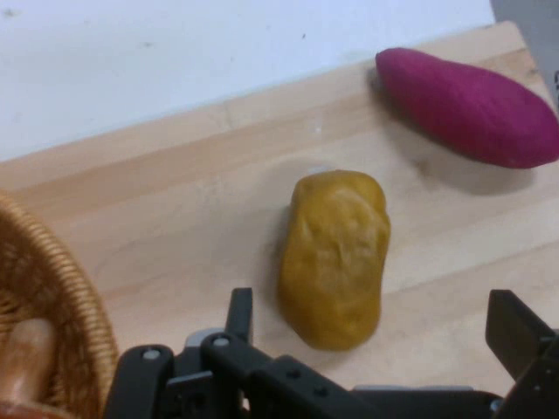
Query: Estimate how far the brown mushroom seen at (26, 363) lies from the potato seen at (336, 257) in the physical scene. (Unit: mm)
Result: Straight line: 154 mm.
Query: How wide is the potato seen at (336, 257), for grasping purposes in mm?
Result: I'd put it at 52 mm.
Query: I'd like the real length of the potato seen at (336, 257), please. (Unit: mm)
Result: Probably 95 mm.
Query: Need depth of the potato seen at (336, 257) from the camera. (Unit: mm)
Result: Its depth is about 262 mm.
